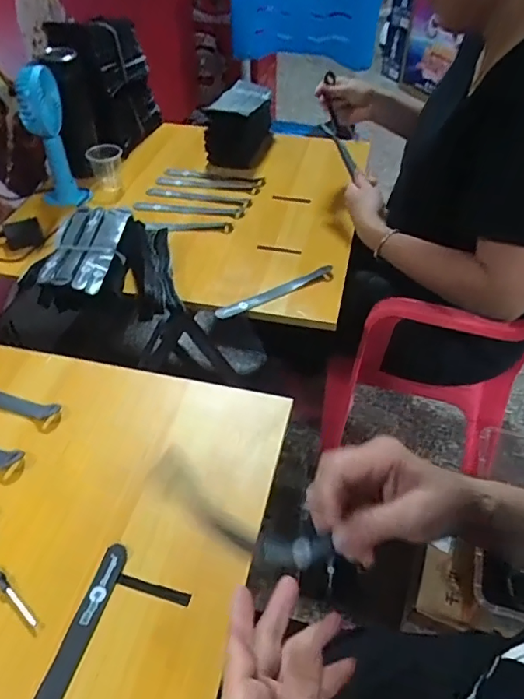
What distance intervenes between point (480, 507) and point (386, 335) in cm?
48.6

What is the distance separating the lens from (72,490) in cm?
51.1

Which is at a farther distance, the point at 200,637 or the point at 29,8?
the point at 29,8

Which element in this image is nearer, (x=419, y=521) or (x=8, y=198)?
(x=419, y=521)

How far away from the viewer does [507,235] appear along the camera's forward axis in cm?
119.9

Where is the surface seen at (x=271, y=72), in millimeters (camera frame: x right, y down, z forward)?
(30, -857, 1628)

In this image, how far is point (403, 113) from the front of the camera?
95.5cm

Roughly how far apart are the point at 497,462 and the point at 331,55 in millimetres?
1292

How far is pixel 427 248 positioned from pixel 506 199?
472 millimetres

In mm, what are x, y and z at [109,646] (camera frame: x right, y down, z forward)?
(-120, 233, 412)

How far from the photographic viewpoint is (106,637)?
1.368 feet

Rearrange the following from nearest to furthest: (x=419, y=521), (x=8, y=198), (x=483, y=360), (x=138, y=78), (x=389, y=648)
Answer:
(x=419, y=521) → (x=389, y=648) → (x=483, y=360) → (x=8, y=198) → (x=138, y=78)

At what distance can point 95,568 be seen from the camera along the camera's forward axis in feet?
1.498

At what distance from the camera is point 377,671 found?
0.479 metres

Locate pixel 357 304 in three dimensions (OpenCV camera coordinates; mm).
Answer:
(162, -76, 891)

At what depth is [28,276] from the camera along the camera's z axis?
73.8 cm

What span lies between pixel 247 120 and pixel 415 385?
0.607 meters

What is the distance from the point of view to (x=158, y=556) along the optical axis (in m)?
0.464

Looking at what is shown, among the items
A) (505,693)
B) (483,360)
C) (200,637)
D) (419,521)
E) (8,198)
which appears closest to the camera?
(505,693)

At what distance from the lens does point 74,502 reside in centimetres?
50.3

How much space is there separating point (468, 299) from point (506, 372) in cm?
26.3

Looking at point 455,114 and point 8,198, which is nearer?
point 455,114

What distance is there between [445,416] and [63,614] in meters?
1.104
